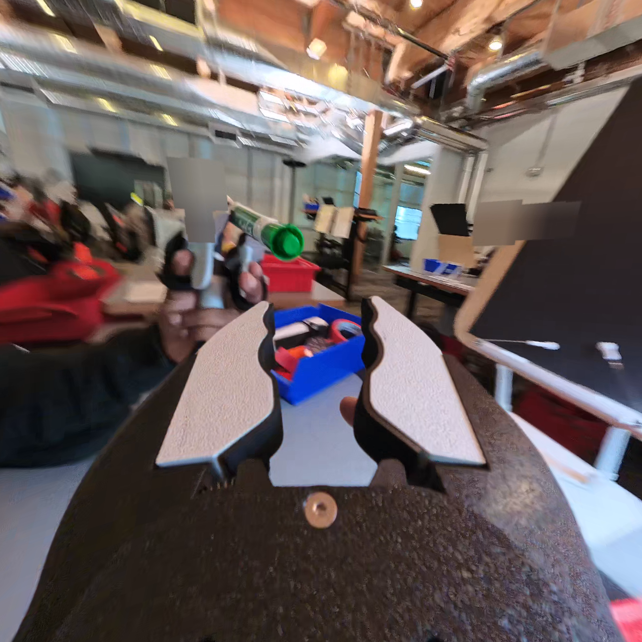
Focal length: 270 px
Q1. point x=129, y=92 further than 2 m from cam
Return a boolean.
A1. True

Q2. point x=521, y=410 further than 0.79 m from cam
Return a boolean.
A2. True

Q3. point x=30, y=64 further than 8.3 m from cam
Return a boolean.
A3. False

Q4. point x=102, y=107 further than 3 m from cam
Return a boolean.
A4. True

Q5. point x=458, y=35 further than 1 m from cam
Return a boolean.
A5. True

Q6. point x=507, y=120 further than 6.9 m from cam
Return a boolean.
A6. False

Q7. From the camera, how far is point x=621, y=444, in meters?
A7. 0.33

